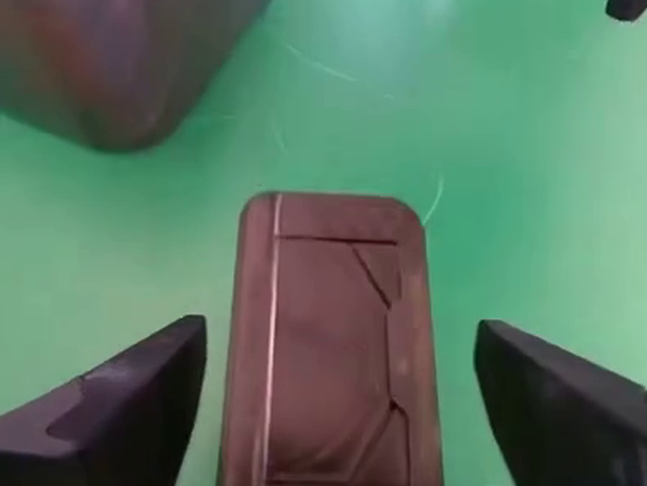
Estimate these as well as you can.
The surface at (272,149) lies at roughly 19.1 cm from the camera.
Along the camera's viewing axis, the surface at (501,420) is 9.5 cm out.
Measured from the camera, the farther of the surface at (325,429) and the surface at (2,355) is the surface at (2,355).
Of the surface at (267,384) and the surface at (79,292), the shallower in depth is the surface at (267,384).
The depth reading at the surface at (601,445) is 6.8 cm.
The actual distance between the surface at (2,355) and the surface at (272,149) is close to 10.9 cm.
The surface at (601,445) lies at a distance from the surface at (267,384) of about 4.6 cm.
